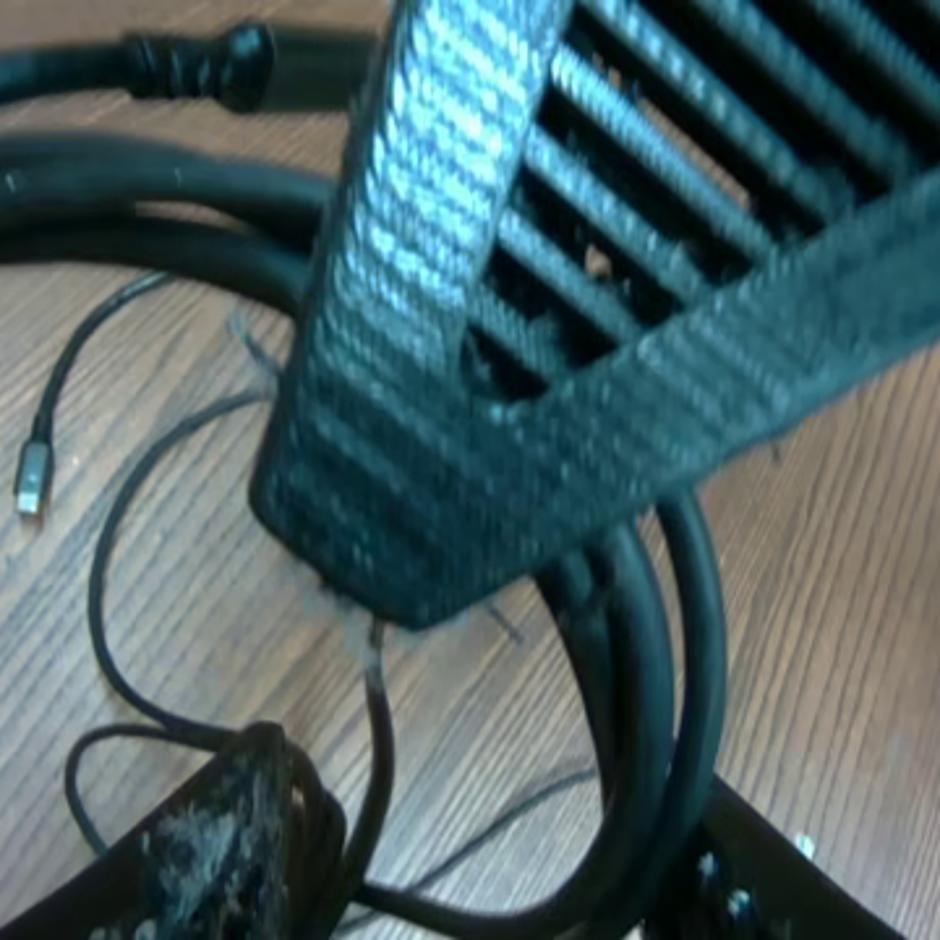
Tool tip moves 0.1 m along its heading. Still short of the small plug at (32, 486) afterwards? (yes/no)
Answer:
Yes
Where does the small plug at (32, 486) sit, left or right, with respect to the gripper? Answer in a sentence.
Answer:
The small plug at (32, 486) is positioned to the gripper's left.
